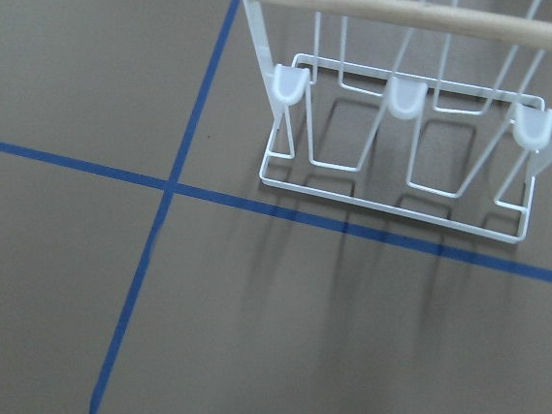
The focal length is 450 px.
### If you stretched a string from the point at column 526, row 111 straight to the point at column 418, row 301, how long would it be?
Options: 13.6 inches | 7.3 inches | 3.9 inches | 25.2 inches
7.3 inches

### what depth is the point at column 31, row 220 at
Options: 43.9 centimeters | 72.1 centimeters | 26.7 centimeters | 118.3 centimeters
43.9 centimeters

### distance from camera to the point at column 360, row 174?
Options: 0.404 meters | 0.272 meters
0.404 meters

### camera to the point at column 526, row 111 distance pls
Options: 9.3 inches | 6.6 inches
9.3 inches

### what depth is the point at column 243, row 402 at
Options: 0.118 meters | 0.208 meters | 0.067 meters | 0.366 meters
0.366 meters

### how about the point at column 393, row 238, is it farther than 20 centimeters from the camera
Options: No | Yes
Yes

